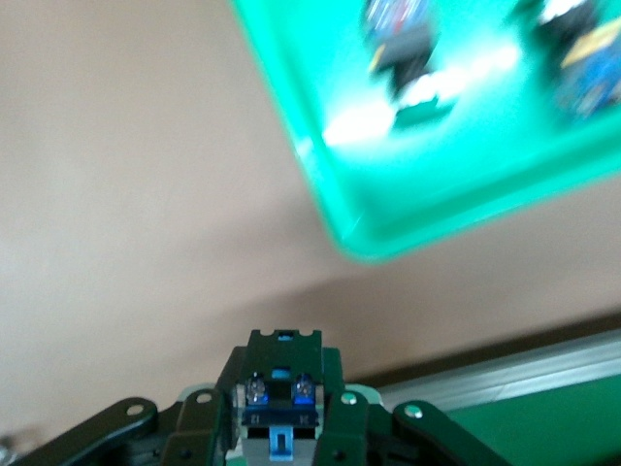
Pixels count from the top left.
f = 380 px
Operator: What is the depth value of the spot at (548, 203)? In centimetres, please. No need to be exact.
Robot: 24 cm
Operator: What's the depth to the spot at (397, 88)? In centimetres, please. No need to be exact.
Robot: 22 cm
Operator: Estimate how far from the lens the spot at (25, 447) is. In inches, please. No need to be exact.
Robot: 14 in
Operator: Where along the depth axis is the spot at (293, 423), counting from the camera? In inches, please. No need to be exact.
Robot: 5 in
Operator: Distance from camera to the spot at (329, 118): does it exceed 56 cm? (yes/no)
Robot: no
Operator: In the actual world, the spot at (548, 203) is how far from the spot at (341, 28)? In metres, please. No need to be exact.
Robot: 0.18 m
